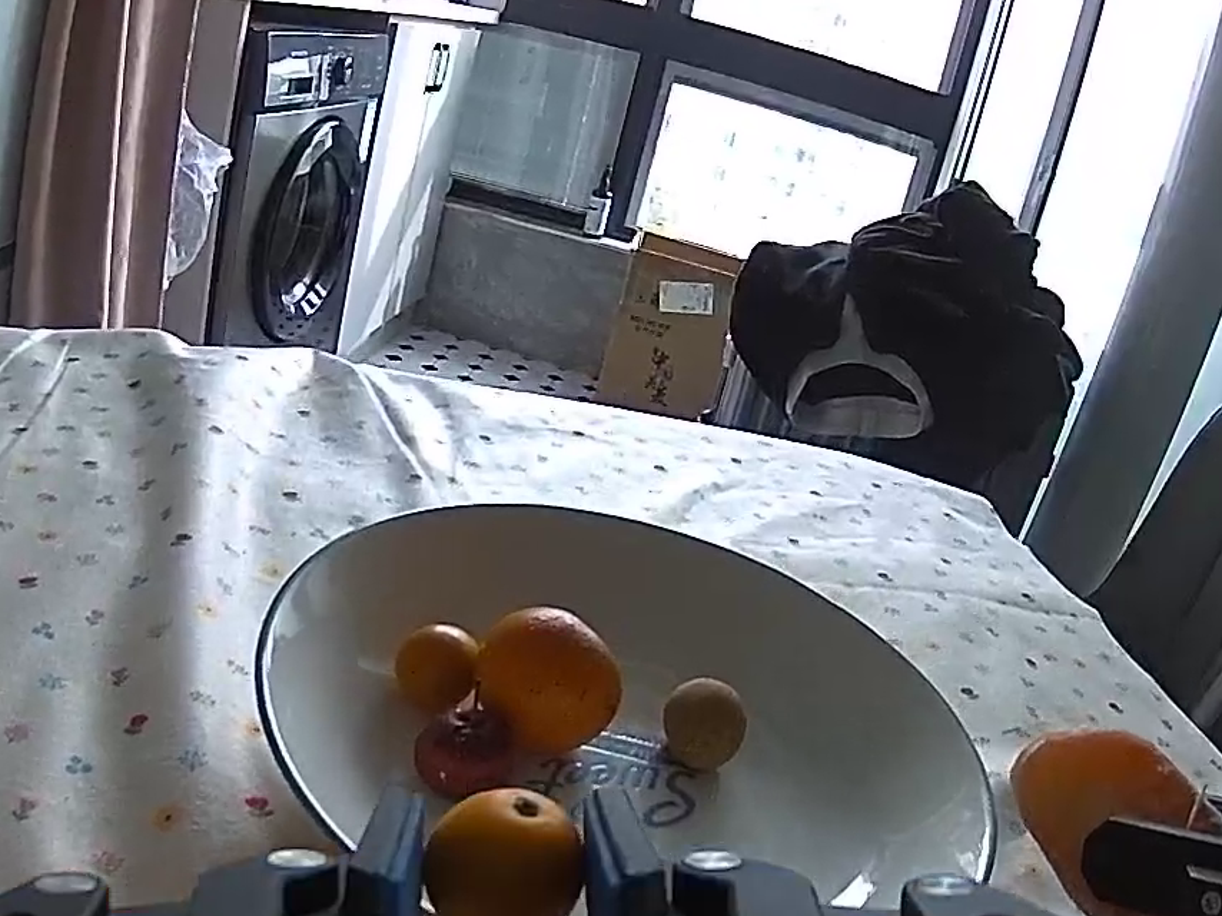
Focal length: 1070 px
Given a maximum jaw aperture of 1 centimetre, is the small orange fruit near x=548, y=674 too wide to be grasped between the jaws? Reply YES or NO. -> YES
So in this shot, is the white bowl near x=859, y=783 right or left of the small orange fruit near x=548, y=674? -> Right
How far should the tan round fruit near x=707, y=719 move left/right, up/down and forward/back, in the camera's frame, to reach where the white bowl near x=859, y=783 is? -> Right: 4.8 centimetres, down: 2.1 centimetres, back: 0.1 centimetres
